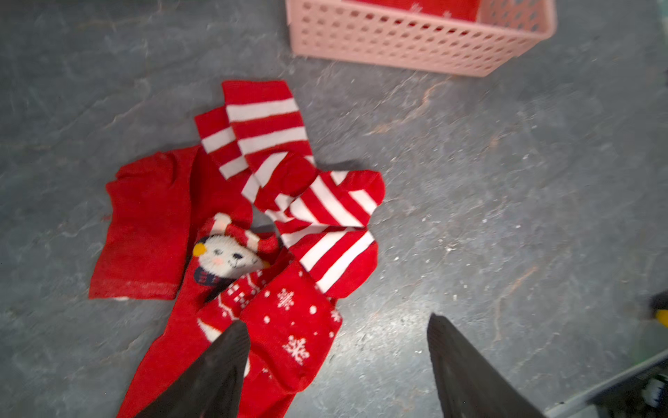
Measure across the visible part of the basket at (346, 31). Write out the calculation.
Physical span: about 27.4 cm
Edges: (290, 38), (547, 38)
Span in the image = 547 - 290 = 257 px
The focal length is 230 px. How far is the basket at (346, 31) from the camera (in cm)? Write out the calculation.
Depth = focal length * physical span / span in the image = 230 * 27.4 / 257 = 24.5 cm
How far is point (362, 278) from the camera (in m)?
0.26
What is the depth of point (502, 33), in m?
0.24
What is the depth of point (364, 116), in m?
0.29
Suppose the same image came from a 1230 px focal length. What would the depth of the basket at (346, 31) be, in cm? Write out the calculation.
Depth = focal length * physical span / span in the image = 1230 * 27.4 / 257 = 131.1 cm
